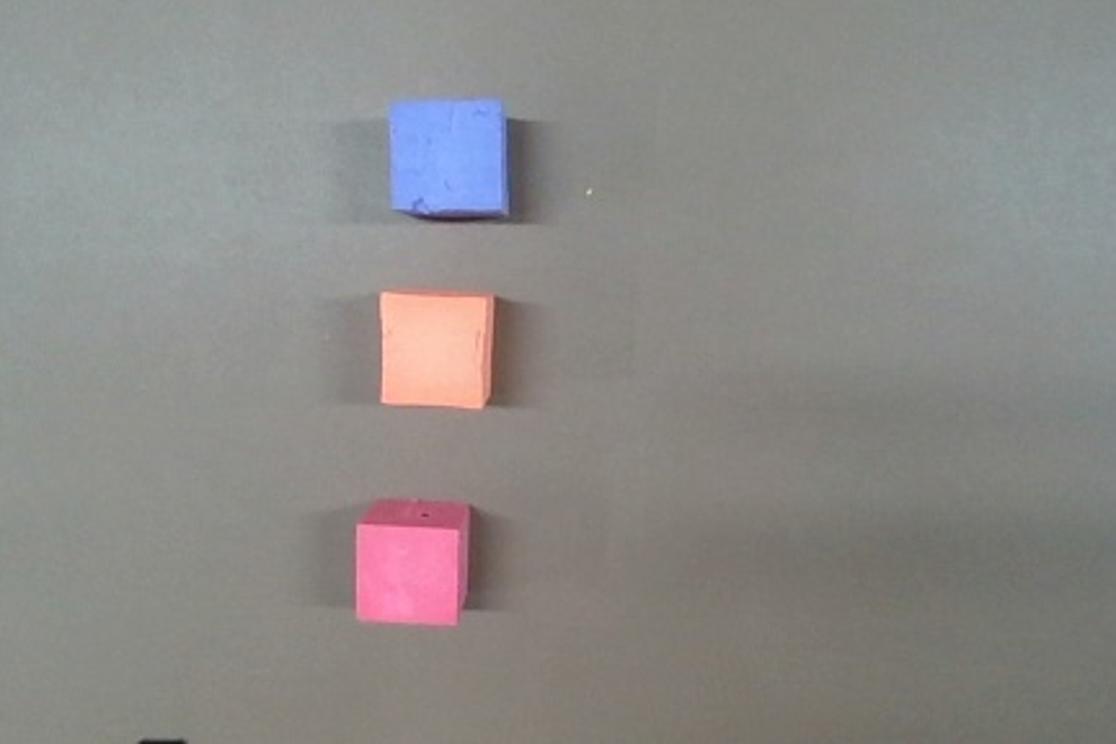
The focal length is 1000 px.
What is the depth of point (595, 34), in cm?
59.0
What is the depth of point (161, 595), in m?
0.650
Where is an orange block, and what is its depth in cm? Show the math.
Pixel: (435, 331)
Edges: (437, 293), (437, 404)
Apparent size = 404 − 293 = 111 px
Physical size ≈ 6.3 cm
Depth = focal length × physical size ÷ apparent size = 1000 × 6.3 ÷ 111 = 56.8 cm
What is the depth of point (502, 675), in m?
0.654
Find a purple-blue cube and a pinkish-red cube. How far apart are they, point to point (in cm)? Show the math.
Purple-blue cube: pixel (448, 143), depth ≈ 54.6 cm
Pinkish-red cube: pixel (414, 543), depth ≈ 58.2 cm
Offset in the image plane ≈ 22.4 cm
Depth offset = 58.2 − 54.6 = 3.6 cm
Distance = √(offset in the image plane² + depth offset²) = √(22.4² + 3.6²) = 22.7 cm
